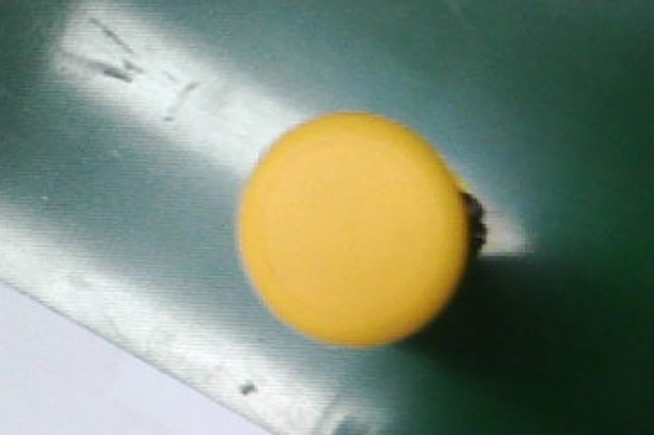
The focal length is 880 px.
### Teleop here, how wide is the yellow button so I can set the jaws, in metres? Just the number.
0.027

